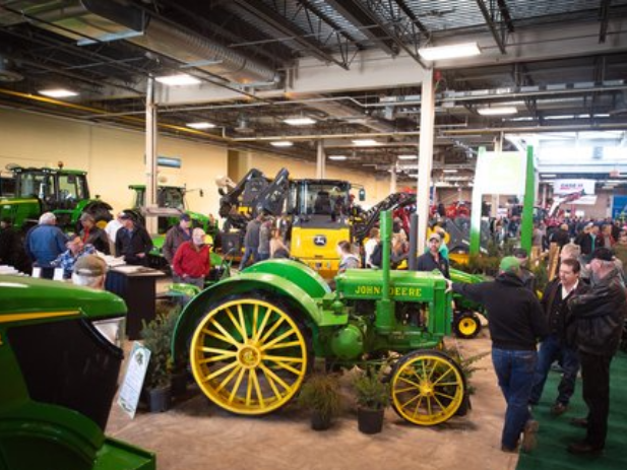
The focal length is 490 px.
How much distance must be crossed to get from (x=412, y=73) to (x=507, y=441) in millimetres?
8295

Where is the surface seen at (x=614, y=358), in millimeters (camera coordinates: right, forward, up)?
(3777, 6084, -1556)

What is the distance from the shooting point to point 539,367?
445 cm

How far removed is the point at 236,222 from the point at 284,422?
29.2 feet

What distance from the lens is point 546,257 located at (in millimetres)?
11128

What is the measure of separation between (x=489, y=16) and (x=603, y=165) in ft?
72.9

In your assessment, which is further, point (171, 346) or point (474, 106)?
point (474, 106)

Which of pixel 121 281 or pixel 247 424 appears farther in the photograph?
pixel 121 281

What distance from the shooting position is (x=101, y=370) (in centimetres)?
180

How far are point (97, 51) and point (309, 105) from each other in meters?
5.56

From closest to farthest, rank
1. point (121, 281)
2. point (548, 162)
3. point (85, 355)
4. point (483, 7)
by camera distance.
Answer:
point (85, 355), point (121, 281), point (483, 7), point (548, 162)

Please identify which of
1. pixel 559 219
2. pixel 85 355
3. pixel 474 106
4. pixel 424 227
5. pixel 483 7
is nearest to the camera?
pixel 85 355

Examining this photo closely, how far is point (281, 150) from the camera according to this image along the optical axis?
82.9 ft

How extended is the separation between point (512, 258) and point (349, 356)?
1.50 meters

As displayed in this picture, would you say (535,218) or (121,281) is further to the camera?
(535,218)

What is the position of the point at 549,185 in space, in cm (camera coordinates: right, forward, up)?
(1800, 3713, 380)

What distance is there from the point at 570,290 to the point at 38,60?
12.4 m

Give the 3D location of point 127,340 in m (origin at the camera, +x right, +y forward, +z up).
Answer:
(-2.24, 6.00, -1.27)

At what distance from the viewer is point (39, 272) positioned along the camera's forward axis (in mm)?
6084

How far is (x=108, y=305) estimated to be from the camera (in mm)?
1866

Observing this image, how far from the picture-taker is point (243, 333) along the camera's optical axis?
402 centimetres

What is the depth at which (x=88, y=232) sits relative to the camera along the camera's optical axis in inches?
284

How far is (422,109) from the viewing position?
10.2 meters
